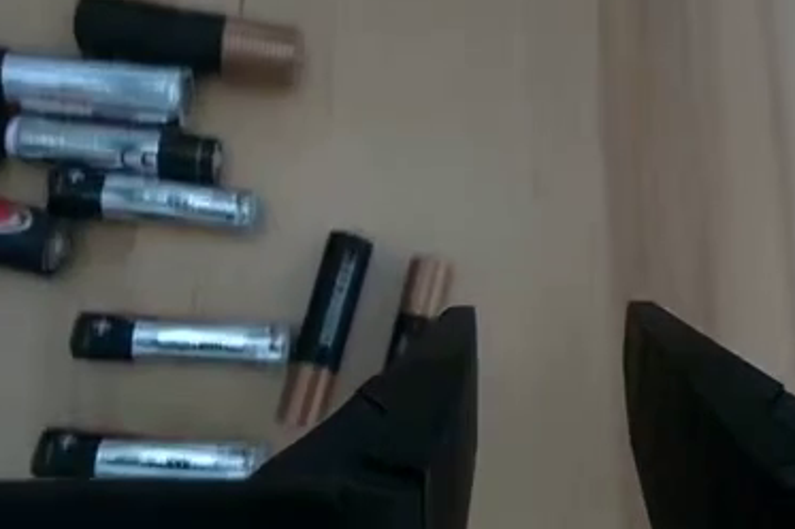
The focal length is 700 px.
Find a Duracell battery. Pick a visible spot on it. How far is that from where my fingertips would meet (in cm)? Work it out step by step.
Where the fingertips would meet: pixel (537, 333), depth ~ 10.9 cm
Duracell battery: pixel (320, 344), depth ~ 14.6 cm
Ahead = object depth - fingertip depth = 14.6 - 10.9 = 3.7 cm
Right of the fingertips ~ -4.2 cm
Down from the fingertips ~ 0.9 cm
Total distance = sqrt(ahead**2 + right**2 + down**2) = sqrt(3.7**2 + (-4.2)**2 + 0.9**2) = 5.7 cm
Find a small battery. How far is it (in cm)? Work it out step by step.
Pixel: (111, 338)
Edges: (71, 335), (290, 343)
Size in the image = sqrt((290 - 71)**2 + (343 - 335)**2) = 219 px
Real size ~ 4.3 cm
Distance from the camera = focal length * real size / size in the image = 700 * 4.3 / 219 = 13.7 cm
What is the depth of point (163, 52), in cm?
15.3
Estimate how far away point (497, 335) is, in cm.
16.1
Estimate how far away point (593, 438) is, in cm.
16.0
